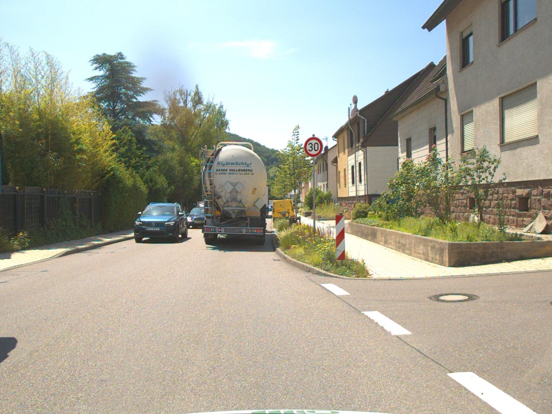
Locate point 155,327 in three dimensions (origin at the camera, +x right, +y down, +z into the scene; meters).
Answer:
(-1.53, 1.46, 7.05)

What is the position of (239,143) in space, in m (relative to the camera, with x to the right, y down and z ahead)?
(-1.40, -2.34, 21.28)

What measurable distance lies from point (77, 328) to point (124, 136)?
152 ft

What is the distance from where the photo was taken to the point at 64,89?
24031 mm

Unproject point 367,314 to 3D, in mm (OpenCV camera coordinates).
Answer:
(1292, 1456, 7937)

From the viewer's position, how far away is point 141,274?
41.5 feet

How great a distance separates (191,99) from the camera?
64907 millimetres

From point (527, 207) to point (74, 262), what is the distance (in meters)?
12.5

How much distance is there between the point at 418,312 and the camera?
26.0ft

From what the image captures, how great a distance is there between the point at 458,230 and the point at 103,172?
1946 cm

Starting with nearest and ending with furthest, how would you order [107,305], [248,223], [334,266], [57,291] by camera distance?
[107,305], [57,291], [334,266], [248,223]

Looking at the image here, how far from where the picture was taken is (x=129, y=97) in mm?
56265

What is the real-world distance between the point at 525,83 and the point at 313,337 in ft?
35.6

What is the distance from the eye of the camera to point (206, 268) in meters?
13.9

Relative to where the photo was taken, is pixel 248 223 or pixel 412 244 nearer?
pixel 412 244

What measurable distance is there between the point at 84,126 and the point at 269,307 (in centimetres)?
2094

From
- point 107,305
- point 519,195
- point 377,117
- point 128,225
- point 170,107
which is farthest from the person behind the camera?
point 170,107

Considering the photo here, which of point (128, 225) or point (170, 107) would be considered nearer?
point (128, 225)

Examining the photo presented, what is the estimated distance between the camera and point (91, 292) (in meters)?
9.95

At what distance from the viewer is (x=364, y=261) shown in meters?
14.9

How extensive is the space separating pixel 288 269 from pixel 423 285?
430 centimetres

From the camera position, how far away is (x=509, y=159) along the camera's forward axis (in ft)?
51.1

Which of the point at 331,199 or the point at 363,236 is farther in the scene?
the point at 331,199
